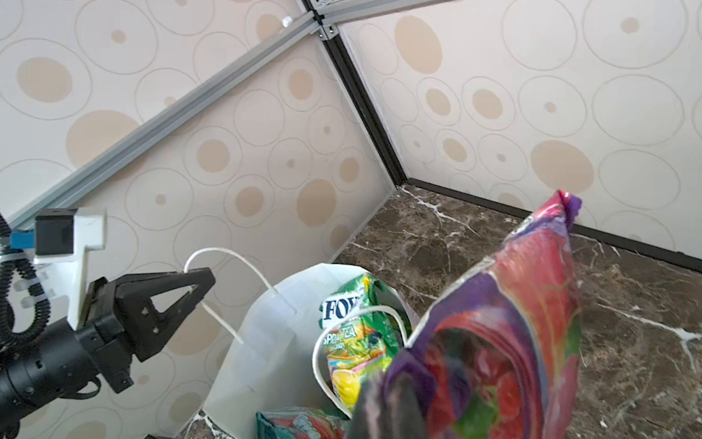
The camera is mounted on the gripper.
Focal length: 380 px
* **farther item, point (627, 357) vs point (73, 144):** point (73, 144)
* **distance camera to point (633, 123):** 45.3 cm
* **d(point (437, 55), point (576, 190)):** 32.2 cm
* **point (103, 166) camera distance:** 60.9 cm
* **point (563, 133) z distance from camera:** 54.3 cm
